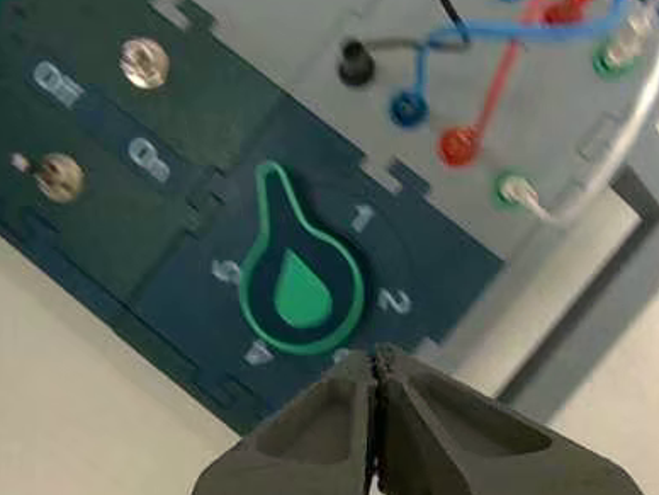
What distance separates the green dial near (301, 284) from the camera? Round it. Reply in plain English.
Seen from the camera, the green dial near (301, 284) lies at a depth of 24 cm.

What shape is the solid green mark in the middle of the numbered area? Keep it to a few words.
A teardrop shape

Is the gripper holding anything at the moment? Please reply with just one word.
Nothing

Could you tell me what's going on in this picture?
A gripper's dark grey fingers are closed together at the bottom of the view, near a panel with a green-outlined, teardrop-shaped piece surrounded by numbers. Metal posts sit on the dark green part of the panel to the left. Coloured wires run to black, blue, red and green-ringed connectors on a grey surface at the upper right.

